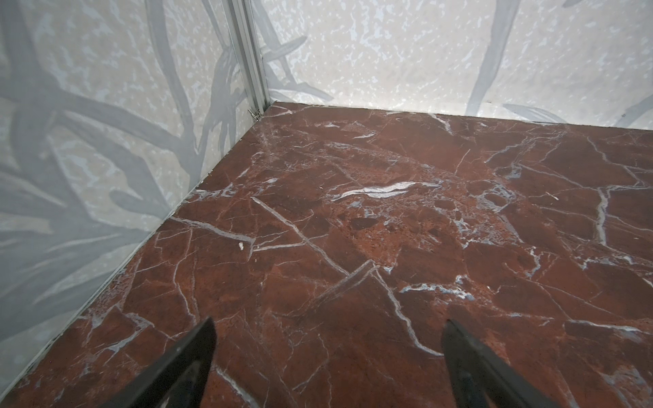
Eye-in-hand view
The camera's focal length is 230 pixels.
**Is point <394, 159> more distant from the camera than 0.48 metres?**
No.

**how far past point <418, 388> is point <77, 196>, depth-wise
Tell me briefly.**
0.082 metres farther.

**Camera-to-point <191, 56> range? Tell me briefly.**
0.324 metres.

**Range to point <441, 166>? Answer in a sentence.**
It's 0.283 metres away.

